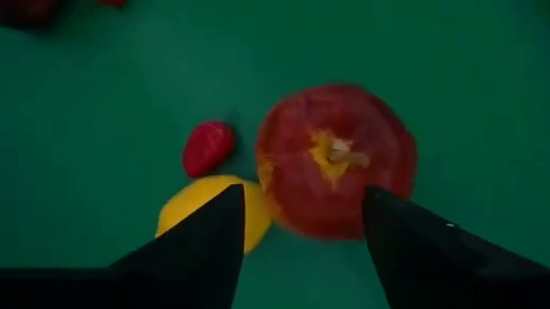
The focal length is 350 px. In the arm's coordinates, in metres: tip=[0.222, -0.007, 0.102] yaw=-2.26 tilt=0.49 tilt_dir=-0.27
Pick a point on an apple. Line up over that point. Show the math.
Apple: at (335, 161)
Spot straight below the gripper: (316, 192)
Offset right in the picture ≈ 0.008 m
Offset up in the picture ≈ 0.012 m
Picture right, in the arm's axes = (cos(yaw), sin(yaw)) = (cos(-2.26), sin(-2.26)) = (-0.636, -0.772)
Picture up, in the arm's axes = (-sin(yaw), cos(yaw)) = (0.772, -0.636)
Move = offset right · picture right + offset up · picture up = 0.008 · (-0.636, -0.772) + 0.012 · (0.772, -0.636) = (0.004, -0.014) m
Target = tip + move = (0.222, -0.007) + (0.004, -0.014) = (0.226, -0.021) m
Length of the move = √(0.004² + (-0.014)²) = 0.015 m
Lined up before the move (within 0.02 m)? 0.015 < 0.02, so yes
